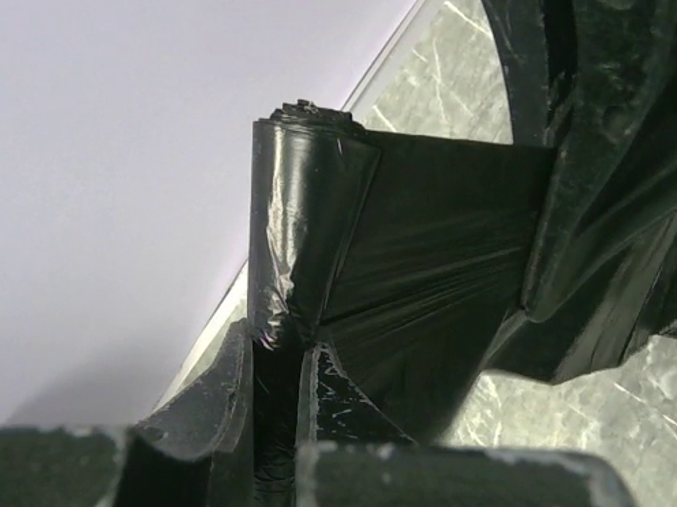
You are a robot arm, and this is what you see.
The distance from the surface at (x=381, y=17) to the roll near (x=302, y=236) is 626 millimetres.
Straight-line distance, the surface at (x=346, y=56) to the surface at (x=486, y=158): 560 millimetres.
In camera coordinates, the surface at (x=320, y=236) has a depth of 123 millimetres.
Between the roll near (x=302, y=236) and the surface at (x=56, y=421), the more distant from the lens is the surface at (x=56, y=421).
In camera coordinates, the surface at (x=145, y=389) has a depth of 683 millimetres.
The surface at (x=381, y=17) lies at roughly 674 millimetres from the camera.
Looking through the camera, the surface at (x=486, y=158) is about 150 millimetres away.
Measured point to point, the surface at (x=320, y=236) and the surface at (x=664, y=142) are 106 millimetres apart.
